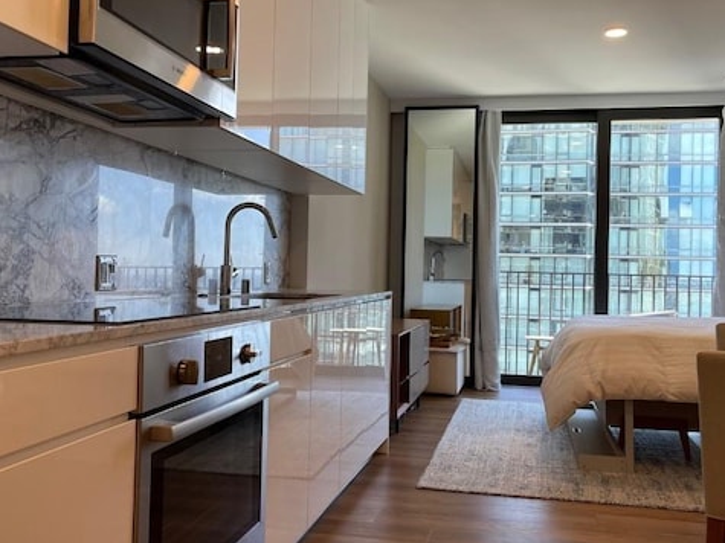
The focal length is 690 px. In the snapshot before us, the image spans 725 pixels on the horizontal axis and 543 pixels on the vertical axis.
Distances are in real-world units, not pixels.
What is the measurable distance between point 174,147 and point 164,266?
0.44 m

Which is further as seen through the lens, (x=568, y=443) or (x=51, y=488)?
(x=568, y=443)

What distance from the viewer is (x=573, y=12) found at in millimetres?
3876

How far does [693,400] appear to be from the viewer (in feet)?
11.2

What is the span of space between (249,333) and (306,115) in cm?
134

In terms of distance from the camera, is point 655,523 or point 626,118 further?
point 626,118

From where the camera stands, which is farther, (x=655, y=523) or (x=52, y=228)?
(x=655, y=523)

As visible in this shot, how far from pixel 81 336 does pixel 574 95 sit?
17.8 feet

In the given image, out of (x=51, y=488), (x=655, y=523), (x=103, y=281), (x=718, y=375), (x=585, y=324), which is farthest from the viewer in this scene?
(x=585, y=324)

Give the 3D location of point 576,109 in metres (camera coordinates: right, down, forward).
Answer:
(1.85, -1.41, 5.89)

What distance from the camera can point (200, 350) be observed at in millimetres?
1591

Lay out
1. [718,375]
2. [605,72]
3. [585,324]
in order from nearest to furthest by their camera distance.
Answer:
[718,375] → [585,324] → [605,72]

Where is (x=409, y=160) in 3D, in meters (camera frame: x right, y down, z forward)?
(0.43, -1.01, 6.21)

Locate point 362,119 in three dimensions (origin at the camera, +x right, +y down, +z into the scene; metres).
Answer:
(0.00, -0.87, 3.93)

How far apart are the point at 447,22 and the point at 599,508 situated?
9.18 ft

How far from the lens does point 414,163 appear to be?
246 inches

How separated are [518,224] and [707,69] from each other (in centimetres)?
204

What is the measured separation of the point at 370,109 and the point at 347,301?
9.64 feet

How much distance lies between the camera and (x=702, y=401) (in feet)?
5.81

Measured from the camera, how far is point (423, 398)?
5.47 m

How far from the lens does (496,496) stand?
318cm

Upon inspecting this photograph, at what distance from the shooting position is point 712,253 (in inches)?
230

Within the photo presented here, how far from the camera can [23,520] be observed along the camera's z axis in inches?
42.2
